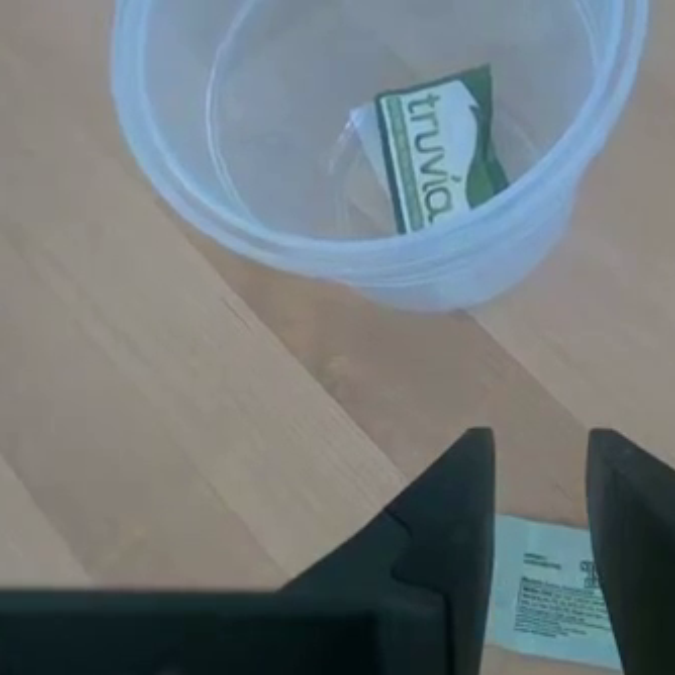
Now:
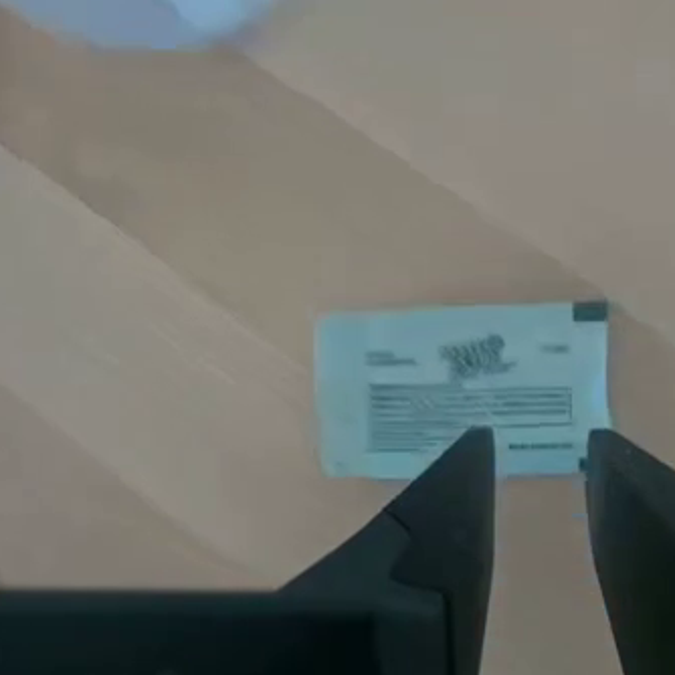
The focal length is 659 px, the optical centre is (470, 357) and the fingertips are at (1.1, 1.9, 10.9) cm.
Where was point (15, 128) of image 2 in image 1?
[291, 335]
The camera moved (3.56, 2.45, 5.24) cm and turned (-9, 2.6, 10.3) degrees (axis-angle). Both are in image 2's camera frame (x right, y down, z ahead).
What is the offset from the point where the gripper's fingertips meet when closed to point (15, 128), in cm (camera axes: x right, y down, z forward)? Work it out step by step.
In image 1: (291, 335)
Lens distortion: small
With the camera's turn undone = (291, 335) rotated by (9, -2.6, -10.3) degrees = (245, 266)
Parallax in x = 245 - 15 = 230 px
Pixels from centre = 245 - 470 = -225 px
Depth = (focal length * move right - pixels from centre * move ahead) / parallax = (659 * 3.56 - (-225) * 5.24) / 230 = (2346.04 - (-1179)) / 230 = 3525.04 / 230 = 15.3 cm
Right of the camera: about -10.7 cm
Down from the camera: about -5.4 cm
Offset = (right, down, depth) - fingertips = (-10.7, -5.4, 15.3) - (1.1, 1.9, 10.9) = (-11.8, -7.3, 4.4) cm
Is that point where the fingertips would close? no
